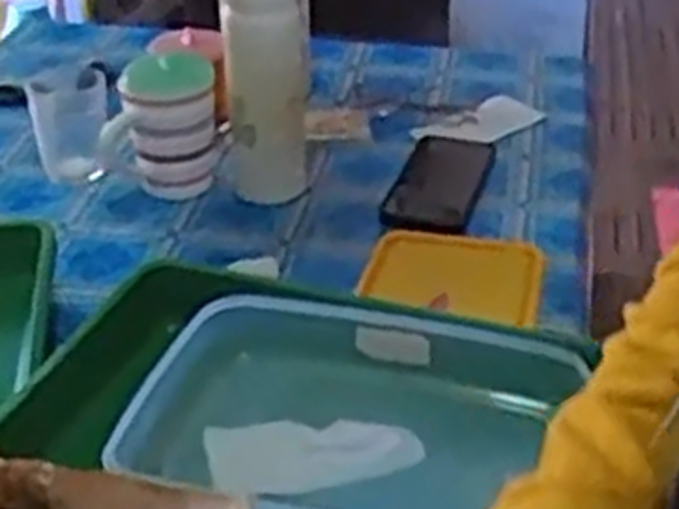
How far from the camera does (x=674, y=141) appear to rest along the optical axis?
5.883ft

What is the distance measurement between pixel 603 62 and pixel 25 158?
44.00 inches

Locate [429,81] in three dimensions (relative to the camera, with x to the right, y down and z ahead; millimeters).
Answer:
(92, -176, 1278)

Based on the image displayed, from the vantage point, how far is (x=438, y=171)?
116.2 cm

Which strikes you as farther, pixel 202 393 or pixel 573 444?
pixel 202 393

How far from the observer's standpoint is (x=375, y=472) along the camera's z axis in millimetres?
772

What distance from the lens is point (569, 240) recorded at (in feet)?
3.452

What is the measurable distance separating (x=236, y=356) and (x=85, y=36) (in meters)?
0.659

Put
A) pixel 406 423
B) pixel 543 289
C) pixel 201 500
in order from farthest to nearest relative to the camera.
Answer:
pixel 543 289 → pixel 406 423 → pixel 201 500

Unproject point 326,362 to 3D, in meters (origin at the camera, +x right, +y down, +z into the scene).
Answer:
(-0.008, 0.070, 0.838)

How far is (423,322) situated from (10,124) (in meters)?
0.589

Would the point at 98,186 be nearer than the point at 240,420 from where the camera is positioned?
No

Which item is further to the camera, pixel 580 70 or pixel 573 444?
pixel 580 70

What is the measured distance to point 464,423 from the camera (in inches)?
31.34

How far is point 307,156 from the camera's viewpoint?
116.4 centimetres

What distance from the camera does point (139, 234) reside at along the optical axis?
42.30 inches

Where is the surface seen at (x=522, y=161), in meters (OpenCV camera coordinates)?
(0.171, -0.087, 1.172)

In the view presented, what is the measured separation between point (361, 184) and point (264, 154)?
9.1 cm

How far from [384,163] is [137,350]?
0.373 m

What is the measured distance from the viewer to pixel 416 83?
1276 millimetres

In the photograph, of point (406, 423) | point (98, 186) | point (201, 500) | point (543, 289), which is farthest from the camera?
point (98, 186)

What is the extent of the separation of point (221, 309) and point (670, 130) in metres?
1.144

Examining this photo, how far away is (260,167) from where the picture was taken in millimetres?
1128
